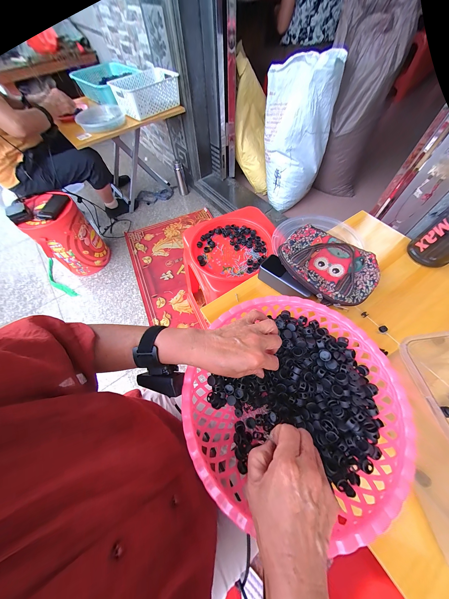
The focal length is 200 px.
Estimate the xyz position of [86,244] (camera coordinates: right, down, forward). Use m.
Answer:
(-0.710, -0.283, 1.014)

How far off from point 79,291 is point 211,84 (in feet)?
4.48

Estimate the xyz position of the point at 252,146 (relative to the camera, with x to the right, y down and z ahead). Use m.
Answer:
(0.186, -1.010, 1.304)

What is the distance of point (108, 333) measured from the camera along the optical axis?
282 mm

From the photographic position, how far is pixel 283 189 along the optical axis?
1269mm

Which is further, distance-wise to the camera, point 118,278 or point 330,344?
point 118,278

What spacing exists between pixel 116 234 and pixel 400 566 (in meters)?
1.57

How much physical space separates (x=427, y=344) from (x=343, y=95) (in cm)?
133.1

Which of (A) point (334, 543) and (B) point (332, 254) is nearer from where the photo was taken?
(A) point (334, 543)

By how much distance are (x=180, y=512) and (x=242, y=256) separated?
51.8 centimetres

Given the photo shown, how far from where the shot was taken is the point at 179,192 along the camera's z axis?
1492mm

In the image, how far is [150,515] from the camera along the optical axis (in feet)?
0.71

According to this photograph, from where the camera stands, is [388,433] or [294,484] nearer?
[294,484]

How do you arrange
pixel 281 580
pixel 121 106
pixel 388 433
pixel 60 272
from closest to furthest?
pixel 281 580
pixel 388 433
pixel 121 106
pixel 60 272

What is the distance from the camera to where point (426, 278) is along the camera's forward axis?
48.2cm

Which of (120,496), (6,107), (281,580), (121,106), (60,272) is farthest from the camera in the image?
(60,272)

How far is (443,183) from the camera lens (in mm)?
558

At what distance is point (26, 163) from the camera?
877 mm

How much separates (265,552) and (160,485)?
0.14 m

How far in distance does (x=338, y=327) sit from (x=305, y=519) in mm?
252

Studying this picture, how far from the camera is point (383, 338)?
1.352 feet

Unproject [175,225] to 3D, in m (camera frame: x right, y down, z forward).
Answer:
(-0.326, -0.491, 1.314)

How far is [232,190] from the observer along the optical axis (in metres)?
1.42
